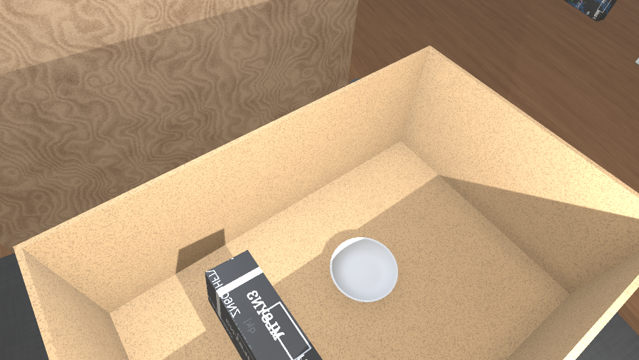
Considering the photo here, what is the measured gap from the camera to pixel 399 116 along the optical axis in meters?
0.702

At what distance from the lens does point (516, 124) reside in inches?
21.27

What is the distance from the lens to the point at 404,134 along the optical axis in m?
0.760

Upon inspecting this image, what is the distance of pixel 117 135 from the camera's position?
94.1cm

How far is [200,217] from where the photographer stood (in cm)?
53.7

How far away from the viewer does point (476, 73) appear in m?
2.038

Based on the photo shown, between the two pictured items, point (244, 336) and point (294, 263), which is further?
point (294, 263)

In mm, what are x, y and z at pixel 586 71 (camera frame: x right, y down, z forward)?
(1446, -589, 2086)

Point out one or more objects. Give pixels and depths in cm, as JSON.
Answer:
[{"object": "bowl", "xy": [364, 269], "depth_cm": 61.3}]

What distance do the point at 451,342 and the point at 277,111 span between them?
0.790 metres

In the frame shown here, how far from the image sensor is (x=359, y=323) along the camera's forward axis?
56.8 cm

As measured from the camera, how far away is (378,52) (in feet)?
6.915

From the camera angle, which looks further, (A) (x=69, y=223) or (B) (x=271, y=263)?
(B) (x=271, y=263)

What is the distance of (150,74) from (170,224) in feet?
1.623

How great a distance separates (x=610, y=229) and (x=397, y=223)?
29.5 cm

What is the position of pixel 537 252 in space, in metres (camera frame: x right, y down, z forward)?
(0.352, 0.117, 0.622)

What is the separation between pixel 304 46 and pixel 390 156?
427mm
